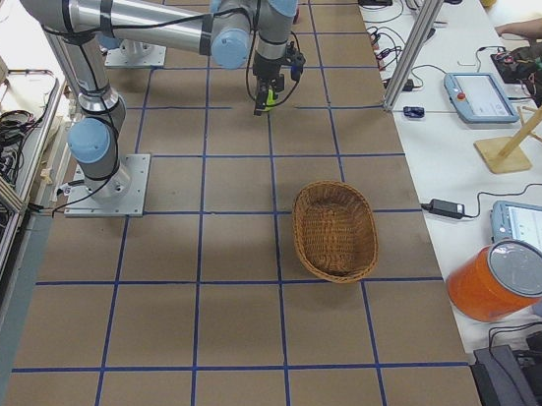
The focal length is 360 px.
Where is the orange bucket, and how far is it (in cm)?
(504, 278), 92.1 cm
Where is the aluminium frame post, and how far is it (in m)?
(425, 21), 1.101 m
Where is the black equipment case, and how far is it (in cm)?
(513, 386), 90.2 cm
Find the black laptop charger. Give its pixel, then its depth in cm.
(453, 209), 124.5 cm
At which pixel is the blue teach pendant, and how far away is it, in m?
(476, 98), 1.519 m
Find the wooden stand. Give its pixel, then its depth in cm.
(509, 153), 136.3 cm
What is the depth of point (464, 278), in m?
1.023
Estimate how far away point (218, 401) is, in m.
0.909
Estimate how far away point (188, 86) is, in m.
1.494
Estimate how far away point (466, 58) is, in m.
1.693
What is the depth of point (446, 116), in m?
1.502
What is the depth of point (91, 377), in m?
0.938
